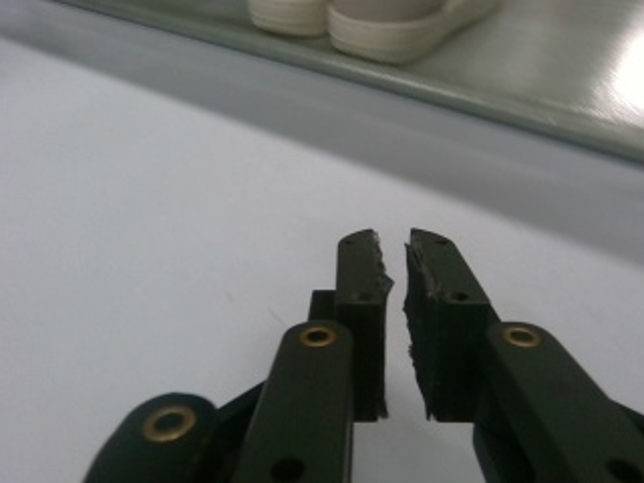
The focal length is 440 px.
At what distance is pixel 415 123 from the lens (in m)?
0.205

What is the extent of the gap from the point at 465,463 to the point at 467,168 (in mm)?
117

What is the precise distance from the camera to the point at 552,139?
0.189 meters

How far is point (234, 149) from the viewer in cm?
20.2

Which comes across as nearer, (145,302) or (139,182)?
(145,302)

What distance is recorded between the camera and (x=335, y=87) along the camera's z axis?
0.231 metres

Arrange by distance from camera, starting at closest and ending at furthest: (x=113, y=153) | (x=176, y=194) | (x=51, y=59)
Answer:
1. (x=176, y=194)
2. (x=113, y=153)
3. (x=51, y=59)

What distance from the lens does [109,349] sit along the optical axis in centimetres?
14.1

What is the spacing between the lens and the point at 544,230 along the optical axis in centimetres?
15.7

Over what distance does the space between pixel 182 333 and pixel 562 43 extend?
0.840 ft

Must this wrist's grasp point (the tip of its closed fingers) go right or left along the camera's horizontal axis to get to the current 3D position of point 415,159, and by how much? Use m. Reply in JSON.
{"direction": "right", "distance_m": 0.023}

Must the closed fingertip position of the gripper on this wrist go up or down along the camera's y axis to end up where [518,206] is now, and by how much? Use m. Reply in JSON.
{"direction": "up", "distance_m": 0.020}

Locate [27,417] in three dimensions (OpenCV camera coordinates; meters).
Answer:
(-0.083, 0.050, 0.130)

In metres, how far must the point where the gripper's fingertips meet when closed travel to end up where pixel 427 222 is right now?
0.060

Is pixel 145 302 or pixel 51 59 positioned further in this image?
pixel 51 59

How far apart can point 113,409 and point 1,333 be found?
0.170 feet

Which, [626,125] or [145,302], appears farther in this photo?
[626,125]

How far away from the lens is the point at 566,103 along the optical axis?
20.5cm

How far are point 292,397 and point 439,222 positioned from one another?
0.123 meters

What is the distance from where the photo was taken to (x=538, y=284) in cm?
14.2

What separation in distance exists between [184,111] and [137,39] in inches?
3.77

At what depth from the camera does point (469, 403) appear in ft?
0.235

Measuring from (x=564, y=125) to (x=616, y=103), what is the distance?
1.65 inches

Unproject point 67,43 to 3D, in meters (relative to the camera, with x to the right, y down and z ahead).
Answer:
(-0.159, -0.124, 0.285)

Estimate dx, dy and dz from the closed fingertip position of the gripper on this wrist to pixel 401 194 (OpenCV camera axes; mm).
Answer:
(15, -26, 64)

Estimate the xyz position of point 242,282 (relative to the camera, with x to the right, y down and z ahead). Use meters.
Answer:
(-0.027, 0.014, 0.153)

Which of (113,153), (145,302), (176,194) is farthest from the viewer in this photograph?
(113,153)
